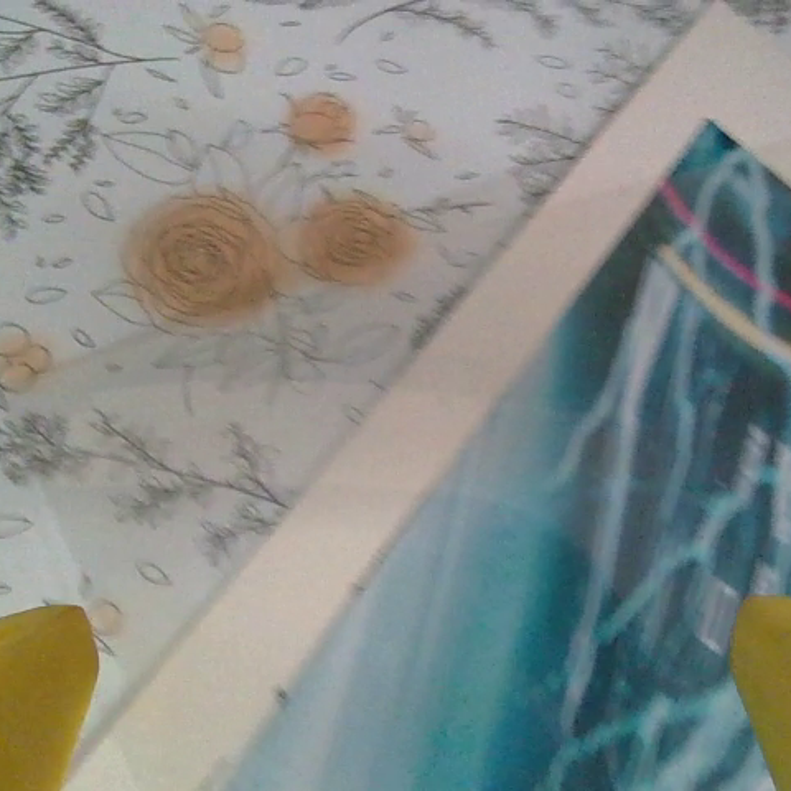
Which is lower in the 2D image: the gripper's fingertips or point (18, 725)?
point (18, 725)

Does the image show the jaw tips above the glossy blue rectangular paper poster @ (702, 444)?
no

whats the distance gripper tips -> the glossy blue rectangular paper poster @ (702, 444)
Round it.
13 centimetres

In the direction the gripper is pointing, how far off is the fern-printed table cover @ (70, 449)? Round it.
6 centimetres

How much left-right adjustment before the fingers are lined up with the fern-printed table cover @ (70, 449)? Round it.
8 centimetres left

